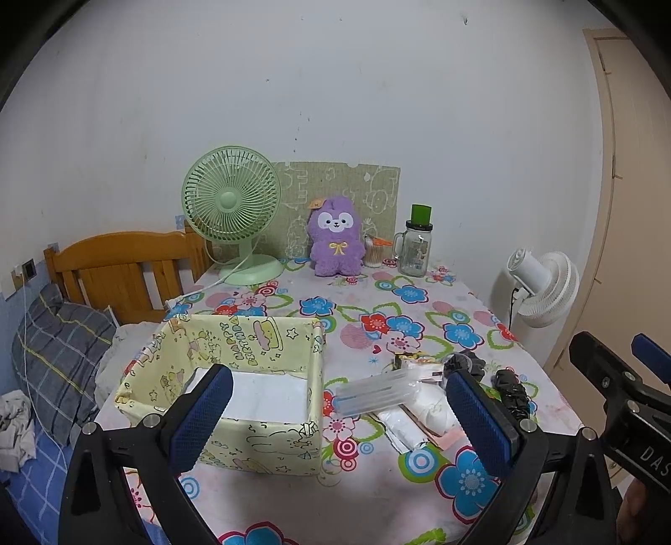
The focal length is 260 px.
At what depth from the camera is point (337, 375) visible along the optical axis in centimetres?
35.1

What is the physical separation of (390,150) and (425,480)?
748mm

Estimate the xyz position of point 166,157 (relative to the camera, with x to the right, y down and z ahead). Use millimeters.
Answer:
(-522, -412, 577)

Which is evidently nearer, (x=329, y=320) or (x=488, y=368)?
(x=488, y=368)

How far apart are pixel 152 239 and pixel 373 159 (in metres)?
0.716

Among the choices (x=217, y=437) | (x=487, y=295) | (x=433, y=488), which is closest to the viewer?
(x=217, y=437)

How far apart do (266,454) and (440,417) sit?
18.2 centimetres

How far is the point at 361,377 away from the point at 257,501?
21.8 centimetres

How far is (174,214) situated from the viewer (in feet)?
2.170

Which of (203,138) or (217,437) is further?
(203,138)

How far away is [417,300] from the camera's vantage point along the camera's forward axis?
21.78 inches

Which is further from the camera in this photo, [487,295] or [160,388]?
[487,295]

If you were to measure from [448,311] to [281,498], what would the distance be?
461mm

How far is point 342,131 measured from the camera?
61.3 cm

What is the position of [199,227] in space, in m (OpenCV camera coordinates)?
(-0.301, -0.144, 0.491)

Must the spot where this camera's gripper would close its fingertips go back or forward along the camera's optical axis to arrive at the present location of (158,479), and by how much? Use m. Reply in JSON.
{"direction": "back", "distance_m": 0.091}

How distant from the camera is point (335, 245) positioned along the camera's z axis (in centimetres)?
63.1

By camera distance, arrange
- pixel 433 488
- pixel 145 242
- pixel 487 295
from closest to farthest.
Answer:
pixel 433 488, pixel 145 242, pixel 487 295

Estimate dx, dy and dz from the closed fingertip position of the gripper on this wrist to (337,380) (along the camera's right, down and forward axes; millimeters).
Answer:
(-1, 85, 212)

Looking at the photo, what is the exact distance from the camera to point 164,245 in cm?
66.3

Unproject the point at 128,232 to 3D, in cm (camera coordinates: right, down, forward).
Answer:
(-70.2, -20.5, 63.5)

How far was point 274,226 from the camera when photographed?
72.5 centimetres

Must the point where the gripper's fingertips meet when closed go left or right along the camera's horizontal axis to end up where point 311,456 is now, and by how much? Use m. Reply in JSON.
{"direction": "left", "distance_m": 0.022}

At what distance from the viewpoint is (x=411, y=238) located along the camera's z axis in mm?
636

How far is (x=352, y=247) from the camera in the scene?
0.642 metres

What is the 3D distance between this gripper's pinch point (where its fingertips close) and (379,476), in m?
0.180

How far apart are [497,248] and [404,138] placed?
51.3cm
